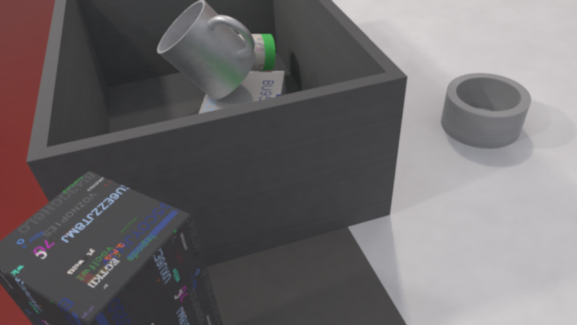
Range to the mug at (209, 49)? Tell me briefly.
51.8 centimetres from the camera.

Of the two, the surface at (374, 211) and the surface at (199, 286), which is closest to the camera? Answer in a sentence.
It looks like the surface at (199, 286) is nearer.

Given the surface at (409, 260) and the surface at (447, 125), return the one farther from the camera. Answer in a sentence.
The surface at (447, 125) sits farther back.

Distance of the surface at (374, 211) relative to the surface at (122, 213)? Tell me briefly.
Roughly 30.9 centimetres in a straight line.

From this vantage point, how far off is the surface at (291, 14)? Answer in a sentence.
Its depth is about 64.1 centimetres.

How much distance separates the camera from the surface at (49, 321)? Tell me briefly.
Close to 23.0 centimetres.

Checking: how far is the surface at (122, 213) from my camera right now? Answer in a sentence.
The depth is 23.7 centimetres.

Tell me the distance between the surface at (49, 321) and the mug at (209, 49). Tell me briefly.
Approximately 35.3 centimetres.

